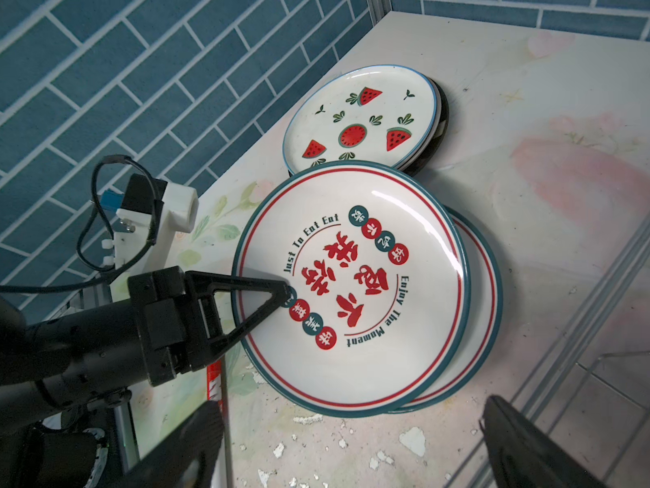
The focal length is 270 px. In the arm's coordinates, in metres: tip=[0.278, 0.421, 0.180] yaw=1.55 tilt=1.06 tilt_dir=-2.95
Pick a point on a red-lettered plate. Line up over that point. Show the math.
Red-lettered plate: pixel (352, 287)
Going straight down, the gripper lands at: (417, 426)
Offset right in the picture ≈ -0.031 m
Offset up in the picture ≈ 0.094 m
Picture right, in the arm's axes = (cos(yaw), sin(yaw)) = (cos(1.55), sin(1.55)) = (0.021, 1.000)
Picture up, in the arm's axes = (-sin(yaw), cos(yaw)) = (-1.000, 0.021)
Move = offset right × picture right + offset up × picture up = -0.031 × (0.021, 1.000) + 0.094 × (-1.000, 0.021) = (-0.095, -0.029) m
New position = tip + move = (0.278, 0.421) + (-0.095, -0.029) = (0.183, 0.392) m
Distance to move = √((-0.095)² + (-0.029)²) = 0.099 m
Lined up already (within 0.02 m)? 0.099 ≥ 0.02, so no
